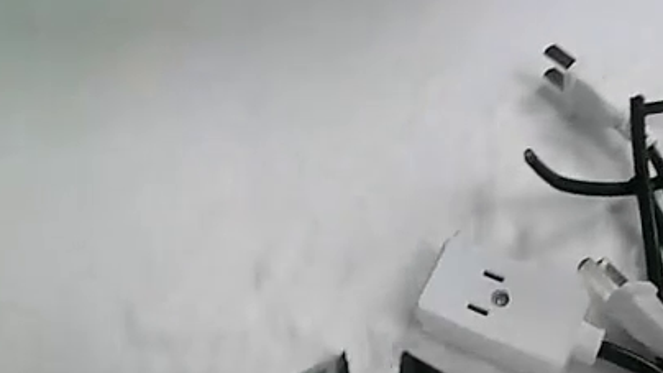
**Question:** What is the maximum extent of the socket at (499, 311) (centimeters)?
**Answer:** 5.6 cm

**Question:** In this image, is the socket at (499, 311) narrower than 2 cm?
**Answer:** no

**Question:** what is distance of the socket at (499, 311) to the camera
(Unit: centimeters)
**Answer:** 22.8 cm

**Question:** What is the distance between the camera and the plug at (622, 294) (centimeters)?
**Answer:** 22.2 cm

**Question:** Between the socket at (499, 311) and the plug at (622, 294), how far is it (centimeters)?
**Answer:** 3.7 cm

